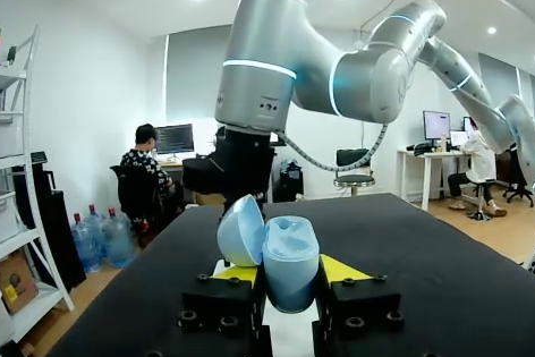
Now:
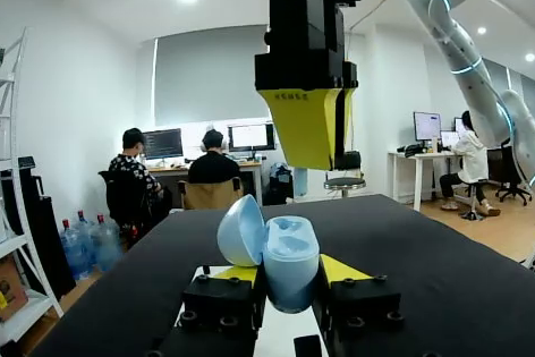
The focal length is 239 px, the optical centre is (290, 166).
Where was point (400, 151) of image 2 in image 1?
[409, 149]
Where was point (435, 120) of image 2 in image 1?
[445, 119]
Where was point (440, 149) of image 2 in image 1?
[449, 148]
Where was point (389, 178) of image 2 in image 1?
[398, 176]
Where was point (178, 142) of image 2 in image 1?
[189, 137]
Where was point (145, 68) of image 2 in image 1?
[156, 64]
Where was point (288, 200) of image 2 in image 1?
[298, 196]
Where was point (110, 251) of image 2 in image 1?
[121, 244]
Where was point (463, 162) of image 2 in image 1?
[471, 162]
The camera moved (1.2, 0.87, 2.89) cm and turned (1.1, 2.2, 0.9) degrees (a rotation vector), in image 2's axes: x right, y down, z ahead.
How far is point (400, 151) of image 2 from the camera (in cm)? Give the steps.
Match in image 1: (409, 149)
Lens distortion: too large to triangulate
Depth: about 247.2 cm
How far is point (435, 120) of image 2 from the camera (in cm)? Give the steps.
Match in image 1: (445, 119)
Lens distortion: too large to triangulate
Depth: about 260.6 cm
